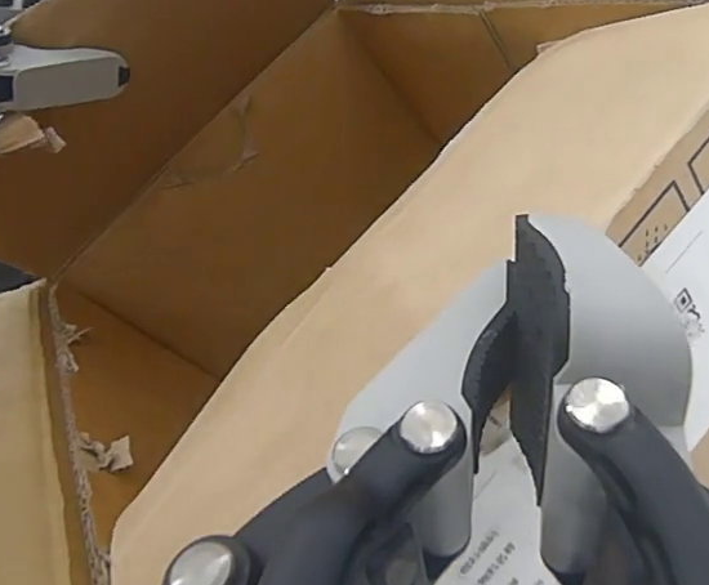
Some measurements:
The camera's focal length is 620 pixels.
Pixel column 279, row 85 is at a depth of 36.7 centimeters.
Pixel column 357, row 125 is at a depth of 38.8 centimeters.
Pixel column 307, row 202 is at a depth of 39.4 centimeters.
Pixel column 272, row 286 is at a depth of 40.3 centimeters.
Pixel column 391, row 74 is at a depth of 37.8 centimeters.
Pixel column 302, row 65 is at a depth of 36.6 centimeters.
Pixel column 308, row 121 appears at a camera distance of 37.8 centimeters.
